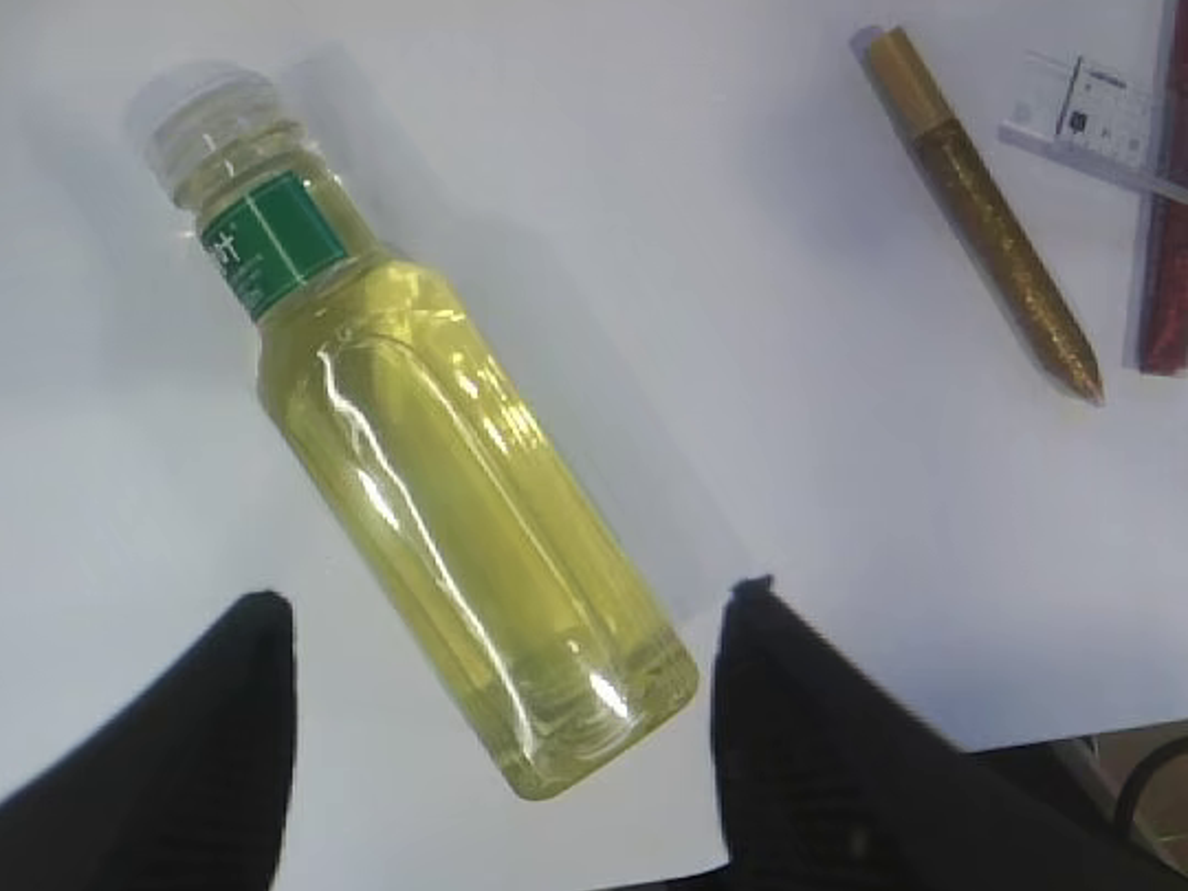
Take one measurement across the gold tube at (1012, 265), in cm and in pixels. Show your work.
Real span ≈ 12.8 cm
Opposite edges: (878, 38), (1092, 401)
Apparent span = sqrt((1092 - 878)^2 + (401 - 38)^2) = 421 px
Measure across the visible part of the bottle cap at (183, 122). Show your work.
Real span ≈ 4.2 cm
Opposite edges: (141, 151), (256, 74)
Apparent span = sqrt((256 - 141)^2 + (151 - 74)^2) = 138 px
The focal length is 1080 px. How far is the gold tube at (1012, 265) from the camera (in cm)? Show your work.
Depth = focal length * real span / apparent span = 1080 * 12.8 / 421 = 32.8 cm
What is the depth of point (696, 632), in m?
0.337
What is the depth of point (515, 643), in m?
0.272
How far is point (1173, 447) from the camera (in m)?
0.343
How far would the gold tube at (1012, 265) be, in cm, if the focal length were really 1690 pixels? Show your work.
Depth = focal length * real span / apparent span = 1690 * 12.8 / 421 = 51.4 cm
